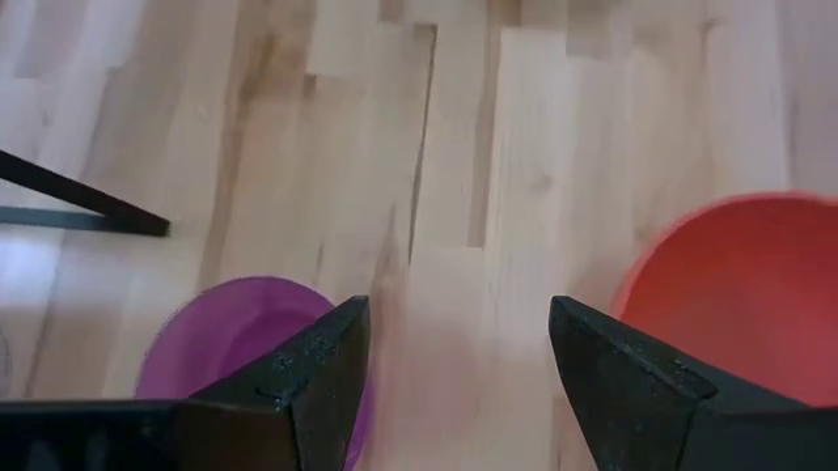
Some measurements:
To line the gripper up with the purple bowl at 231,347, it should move 12.4 cm to the left and 9.0 cm down.
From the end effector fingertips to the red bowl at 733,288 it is 20.1 cm.
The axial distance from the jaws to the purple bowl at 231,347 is 11.7 cm.
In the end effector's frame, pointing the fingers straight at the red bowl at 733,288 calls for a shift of 16.0 cm to the right and 4.8 cm down.
